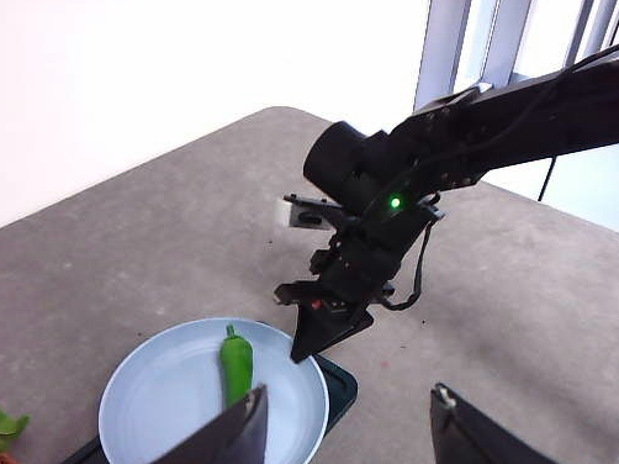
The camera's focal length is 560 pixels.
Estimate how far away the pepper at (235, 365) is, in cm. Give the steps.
True size ≈ 3.3 cm
Opposite edges: (220, 365), (252, 365)
Size in the image = 252 - 220 = 32 px
Distance from the camera = focal length * true size / size in the image = 560 * 3.3 / 32 = 57.8 cm
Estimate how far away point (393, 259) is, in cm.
46.0
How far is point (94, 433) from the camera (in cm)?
52.8
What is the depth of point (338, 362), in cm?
62.3
